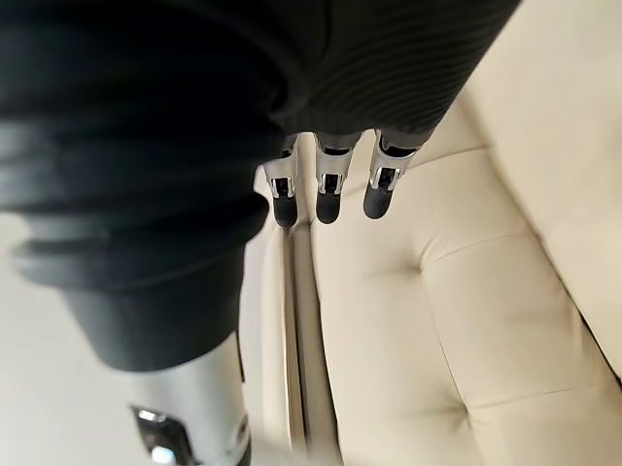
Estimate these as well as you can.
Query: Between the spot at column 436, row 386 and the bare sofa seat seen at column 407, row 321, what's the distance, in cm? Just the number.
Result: 9.6
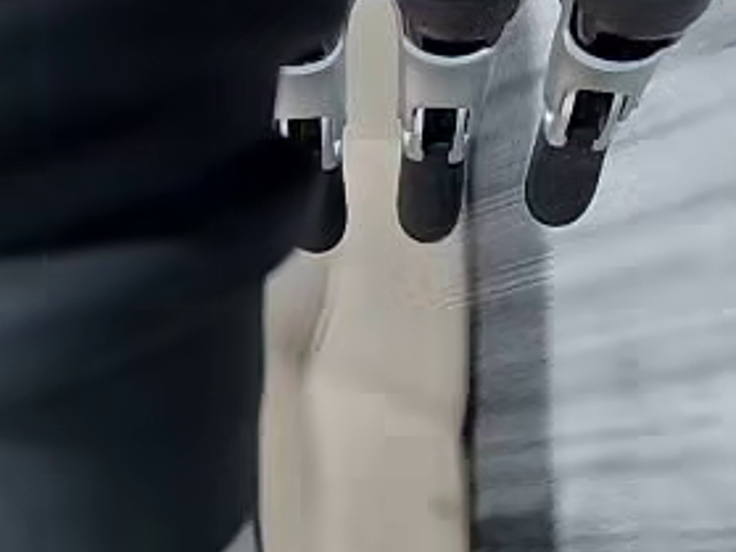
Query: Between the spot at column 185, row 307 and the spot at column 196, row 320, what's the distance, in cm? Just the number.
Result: 0.2
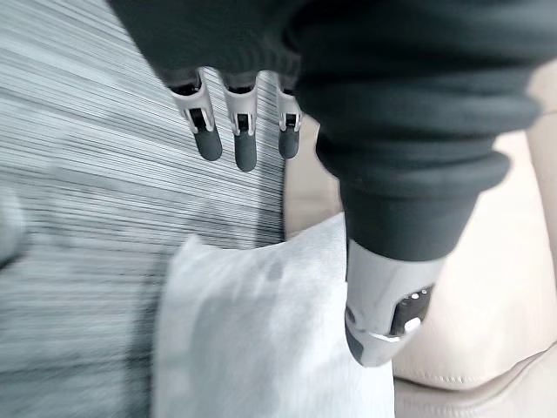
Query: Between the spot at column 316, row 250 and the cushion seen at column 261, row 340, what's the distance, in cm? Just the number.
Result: 9.7
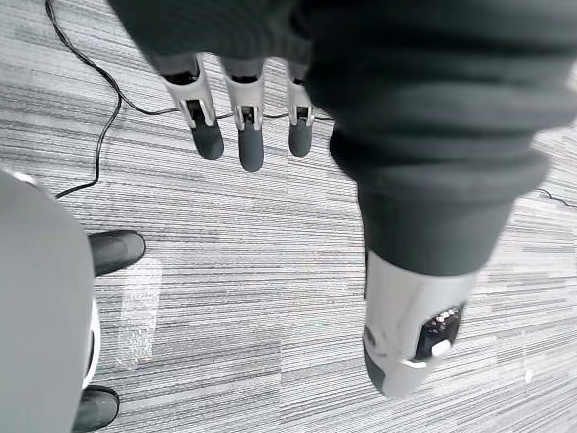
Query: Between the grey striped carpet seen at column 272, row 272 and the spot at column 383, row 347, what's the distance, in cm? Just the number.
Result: 58.9
